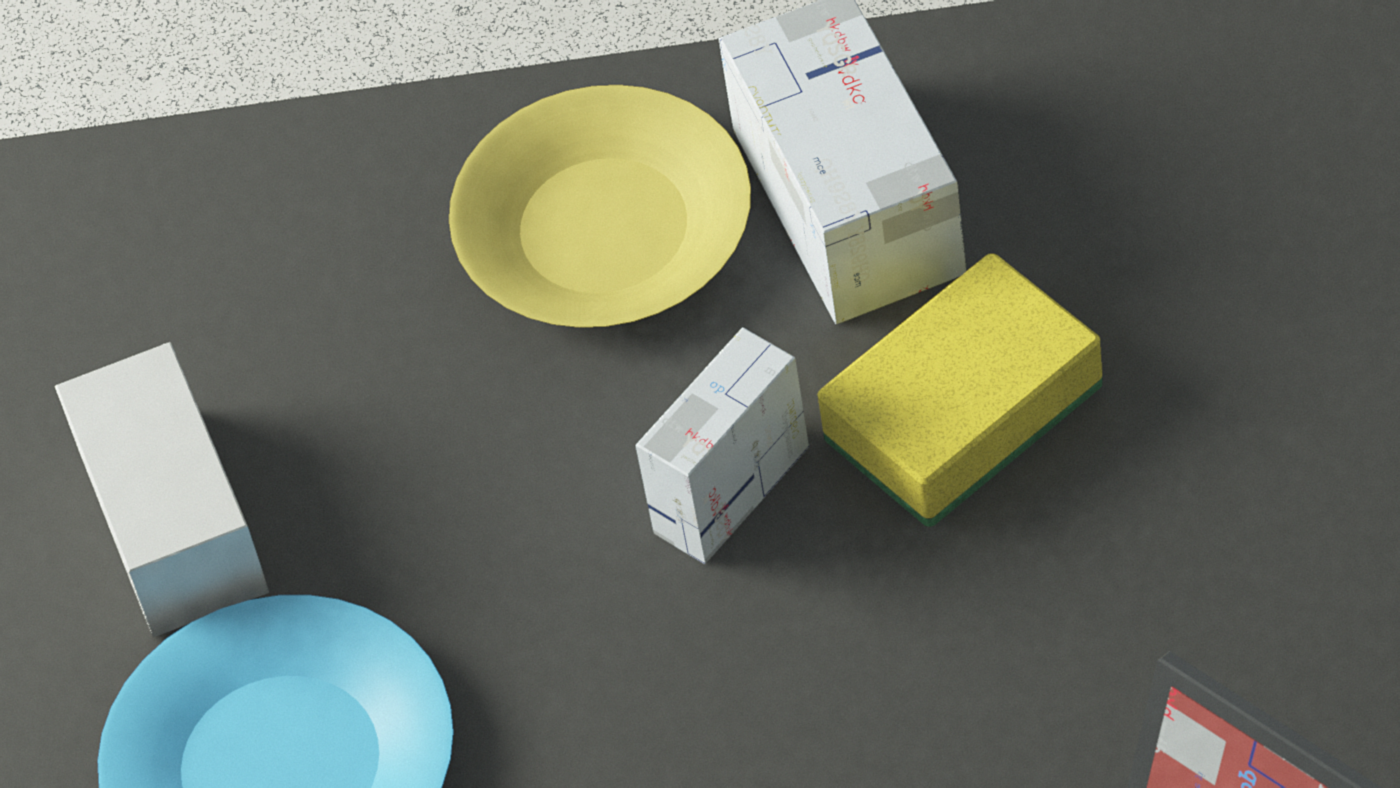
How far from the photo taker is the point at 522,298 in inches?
89.47

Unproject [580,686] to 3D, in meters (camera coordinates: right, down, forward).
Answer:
(-0.054, 0.133, 2.163)

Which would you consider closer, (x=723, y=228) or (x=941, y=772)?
(x=941, y=772)

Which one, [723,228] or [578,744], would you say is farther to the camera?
[723,228]

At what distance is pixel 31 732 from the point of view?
218.0 cm

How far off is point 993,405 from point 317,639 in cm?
32.8

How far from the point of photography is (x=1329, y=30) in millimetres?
2335

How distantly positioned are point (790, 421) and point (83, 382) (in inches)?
13.04

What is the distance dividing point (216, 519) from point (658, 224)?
0.280 meters

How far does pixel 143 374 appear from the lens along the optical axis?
2.219m

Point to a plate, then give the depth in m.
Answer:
(599, 206), 2.315 m

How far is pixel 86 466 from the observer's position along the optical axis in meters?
2.216

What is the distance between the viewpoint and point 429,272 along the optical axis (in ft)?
7.573

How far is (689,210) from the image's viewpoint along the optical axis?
7.569 ft

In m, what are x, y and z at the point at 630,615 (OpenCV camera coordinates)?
(-0.032, 0.102, 2.182)

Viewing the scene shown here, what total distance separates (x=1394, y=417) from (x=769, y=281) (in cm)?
30.7

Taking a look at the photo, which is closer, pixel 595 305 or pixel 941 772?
pixel 941 772

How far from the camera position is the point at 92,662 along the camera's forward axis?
2.199m
